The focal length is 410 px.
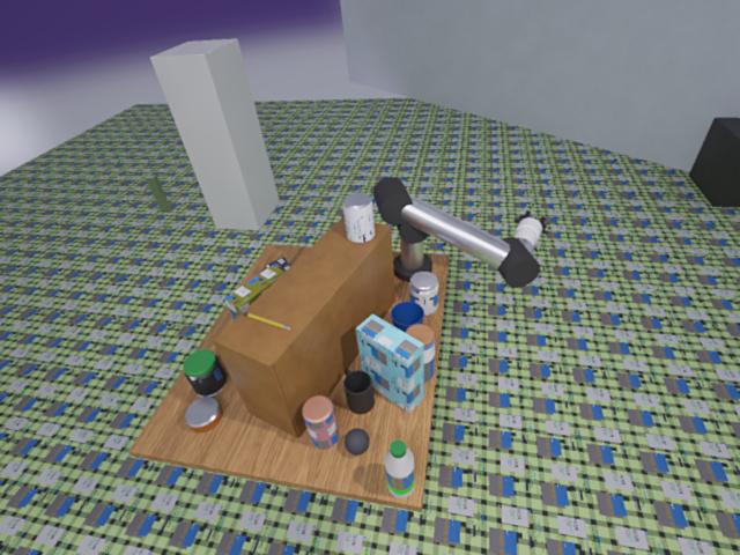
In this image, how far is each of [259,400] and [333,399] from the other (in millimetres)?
192

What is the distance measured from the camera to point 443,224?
3.802ft

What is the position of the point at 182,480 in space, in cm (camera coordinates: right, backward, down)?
(-74.6, -162.7, 80.5)

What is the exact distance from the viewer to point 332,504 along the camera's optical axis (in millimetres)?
1509

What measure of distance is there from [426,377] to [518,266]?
39.2 cm

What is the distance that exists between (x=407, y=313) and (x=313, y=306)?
1.112ft

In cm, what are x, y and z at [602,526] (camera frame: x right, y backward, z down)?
(78.5, -138.2, 84.0)

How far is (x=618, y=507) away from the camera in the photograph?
4.668 feet

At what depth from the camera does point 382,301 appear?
46.99 inches

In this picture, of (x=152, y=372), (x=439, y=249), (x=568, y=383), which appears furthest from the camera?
(x=439, y=249)

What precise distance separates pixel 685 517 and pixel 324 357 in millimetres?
1386

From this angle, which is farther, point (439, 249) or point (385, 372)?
point (439, 249)

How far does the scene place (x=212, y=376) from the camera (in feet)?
3.399

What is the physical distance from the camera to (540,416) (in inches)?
67.00

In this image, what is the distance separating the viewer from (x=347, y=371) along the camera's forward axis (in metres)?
1.007

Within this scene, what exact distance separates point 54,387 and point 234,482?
1.154 m

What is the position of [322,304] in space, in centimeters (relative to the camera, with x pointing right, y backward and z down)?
(-10.6, -90.6, 6.0)

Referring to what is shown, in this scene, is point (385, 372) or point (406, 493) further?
point (385, 372)

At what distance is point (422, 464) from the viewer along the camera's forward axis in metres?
0.892

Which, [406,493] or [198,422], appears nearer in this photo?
[406,493]

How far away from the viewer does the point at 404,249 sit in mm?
1308

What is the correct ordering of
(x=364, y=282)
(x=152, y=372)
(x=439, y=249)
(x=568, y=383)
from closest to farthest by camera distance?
(x=364, y=282) → (x=568, y=383) → (x=152, y=372) → (x=439, y=249)

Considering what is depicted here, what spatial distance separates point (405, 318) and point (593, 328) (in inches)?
52.79
